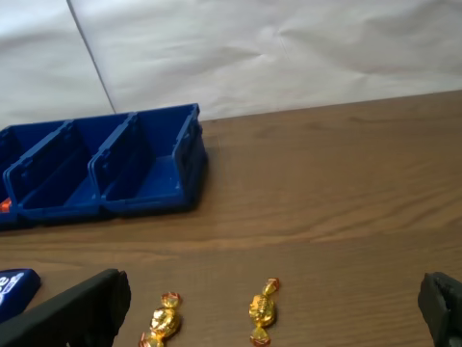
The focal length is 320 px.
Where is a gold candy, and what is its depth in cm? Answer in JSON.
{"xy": [263, 314], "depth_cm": 25.6}
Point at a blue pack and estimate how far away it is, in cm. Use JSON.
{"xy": [0, 303], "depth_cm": 27.2}
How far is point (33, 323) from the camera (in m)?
0.065
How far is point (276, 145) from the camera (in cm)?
50.1
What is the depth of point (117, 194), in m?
0.380
